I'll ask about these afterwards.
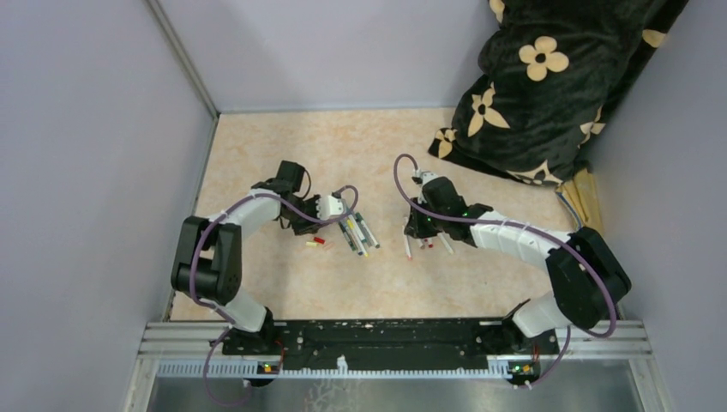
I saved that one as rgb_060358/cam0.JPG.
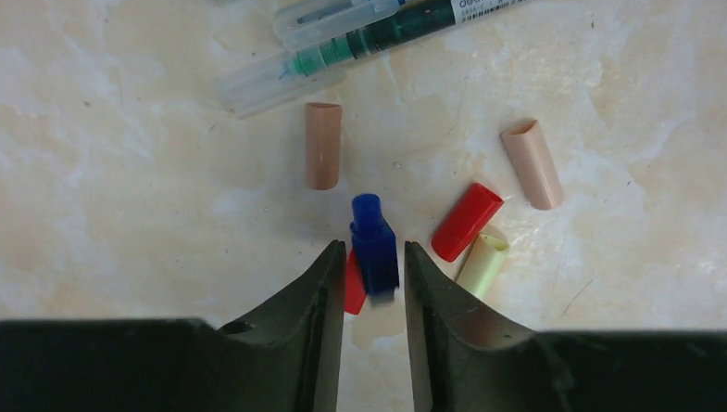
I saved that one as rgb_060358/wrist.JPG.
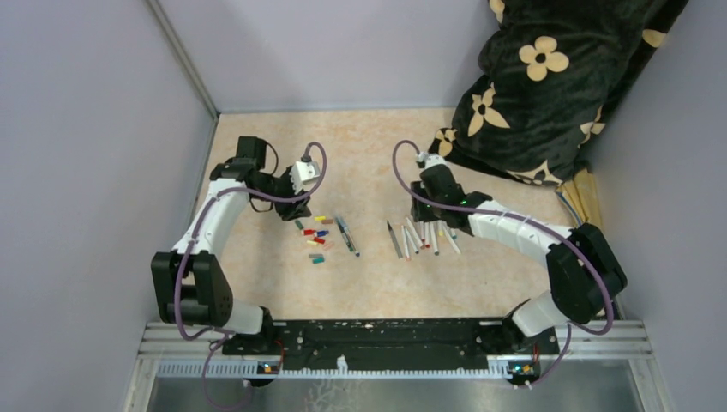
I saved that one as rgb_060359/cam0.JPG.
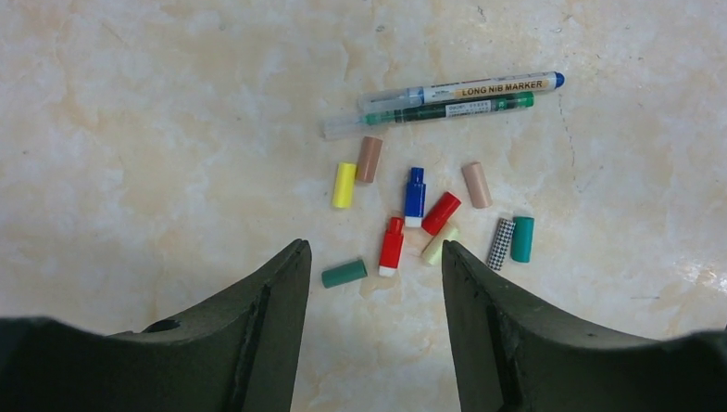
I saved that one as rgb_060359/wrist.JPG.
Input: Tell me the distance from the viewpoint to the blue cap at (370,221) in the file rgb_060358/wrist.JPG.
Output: about 11.6 cm
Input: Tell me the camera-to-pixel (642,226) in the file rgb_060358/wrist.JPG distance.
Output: about 14.6 cm
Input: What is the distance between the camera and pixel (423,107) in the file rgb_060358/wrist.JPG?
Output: about 14.1 cm
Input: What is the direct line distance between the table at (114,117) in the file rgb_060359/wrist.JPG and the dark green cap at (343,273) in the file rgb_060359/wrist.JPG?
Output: about 19.7 cm
